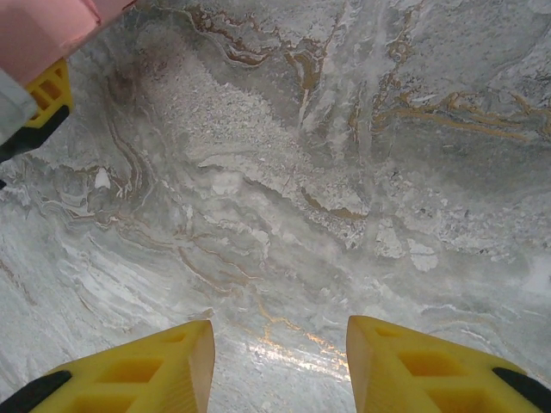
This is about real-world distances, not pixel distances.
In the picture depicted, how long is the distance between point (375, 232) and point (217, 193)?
0.106 metres

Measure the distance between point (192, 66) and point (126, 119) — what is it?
76mm

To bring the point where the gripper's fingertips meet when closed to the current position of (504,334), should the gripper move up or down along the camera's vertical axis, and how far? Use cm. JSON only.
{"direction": "down", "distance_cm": 2.0}

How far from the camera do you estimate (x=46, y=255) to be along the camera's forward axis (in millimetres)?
329

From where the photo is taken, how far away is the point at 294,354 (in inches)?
7.66

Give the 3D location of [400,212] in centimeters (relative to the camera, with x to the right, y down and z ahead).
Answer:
(6.2, 0.3, 16.7)

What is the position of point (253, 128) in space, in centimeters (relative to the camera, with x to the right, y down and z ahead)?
(-1.4, -4.9, 21.0)

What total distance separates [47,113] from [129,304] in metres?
0.153

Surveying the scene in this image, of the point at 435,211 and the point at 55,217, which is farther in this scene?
the point at 55,217

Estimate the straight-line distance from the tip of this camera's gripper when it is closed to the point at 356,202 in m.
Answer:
0.101

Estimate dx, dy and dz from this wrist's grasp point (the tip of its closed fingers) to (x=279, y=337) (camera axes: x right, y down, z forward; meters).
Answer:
(0.001, 0.043, 0.106)

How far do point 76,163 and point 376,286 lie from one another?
0.282m

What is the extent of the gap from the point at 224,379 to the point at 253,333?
1.62 inches

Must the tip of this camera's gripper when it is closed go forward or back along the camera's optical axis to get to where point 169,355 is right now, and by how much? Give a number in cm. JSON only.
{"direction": "back", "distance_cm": 2.3}

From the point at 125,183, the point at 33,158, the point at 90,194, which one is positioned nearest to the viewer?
the point at 125,183

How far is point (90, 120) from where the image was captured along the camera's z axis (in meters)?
0.295

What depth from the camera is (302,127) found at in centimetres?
19.3

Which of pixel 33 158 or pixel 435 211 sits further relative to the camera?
pixel 33 158

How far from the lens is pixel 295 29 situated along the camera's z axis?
19.6cm

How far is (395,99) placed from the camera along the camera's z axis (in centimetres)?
16.8

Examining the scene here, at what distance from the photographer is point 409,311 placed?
16.4 centimetres

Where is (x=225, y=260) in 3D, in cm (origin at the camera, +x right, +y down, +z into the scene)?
(-3.4, 3.5, 22.0)

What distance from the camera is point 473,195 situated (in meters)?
0.151

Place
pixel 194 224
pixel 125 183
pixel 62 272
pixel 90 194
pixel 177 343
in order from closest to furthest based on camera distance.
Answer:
1. pixel 177 343
2. pixel 194 224
3. pixel 125 183
4. pixel 90 194
5. pixel 62 272

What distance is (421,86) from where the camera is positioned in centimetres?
16.2

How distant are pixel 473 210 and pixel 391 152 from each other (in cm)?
4.6

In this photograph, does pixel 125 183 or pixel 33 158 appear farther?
pixel 33 158
